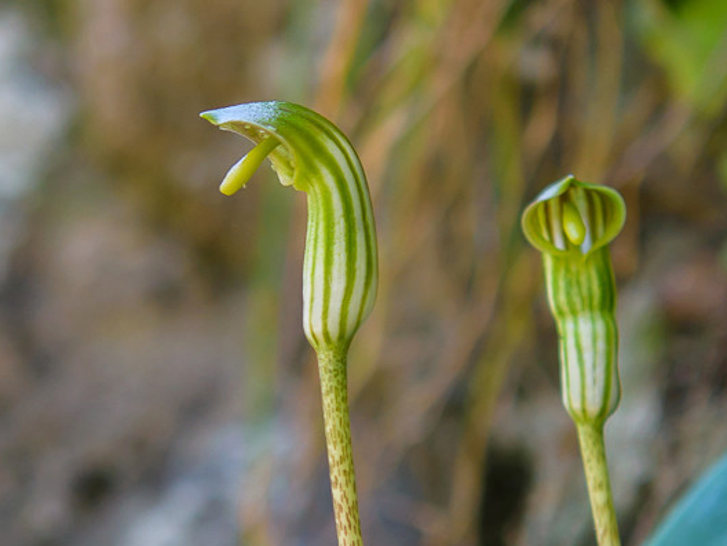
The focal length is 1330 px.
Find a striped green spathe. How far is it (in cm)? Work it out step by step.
Location: (329, 211)
Opposite edges: (274, 101), (360, 324)
Apparent size = √((360 − 274)² + (324 − 101)²) = 239 px
True size ≈ 4.0 cm
Depth = focal length × true size ÷ apparent size = 1330 × 4.0 ÷ 239 = 22.3 cm
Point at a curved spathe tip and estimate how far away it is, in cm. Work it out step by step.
Location: (573, 217)
Opposite edges: (521, 225), (625, 208)
Apparent size = √((625 − 521)² + (225 − 208)²) = 105 px
True size ≈ 1.9 cm
Depth = focal length × true size ÷ apparent size = 1330 × 1.9 ÷ 105 = 24.1 cm
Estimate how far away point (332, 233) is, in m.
0.22
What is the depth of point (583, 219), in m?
0.24
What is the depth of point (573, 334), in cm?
25.1
